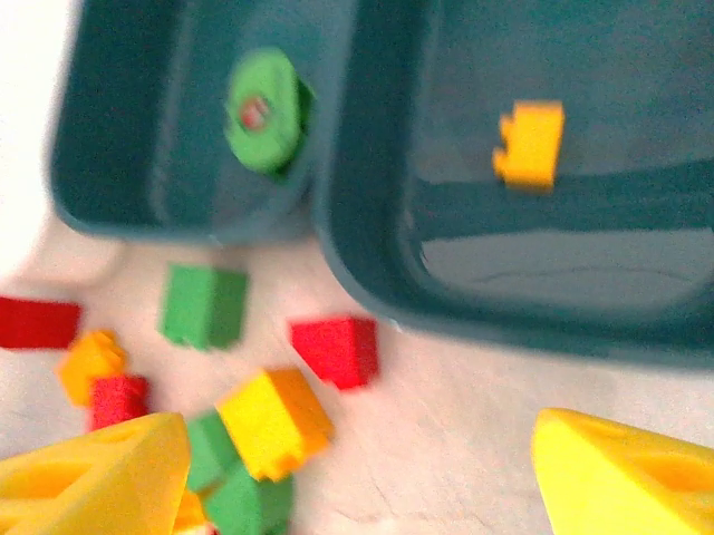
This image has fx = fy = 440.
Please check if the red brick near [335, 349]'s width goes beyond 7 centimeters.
no

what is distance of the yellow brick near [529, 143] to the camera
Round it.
19 centimeters

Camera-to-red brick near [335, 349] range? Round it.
19 centimeters

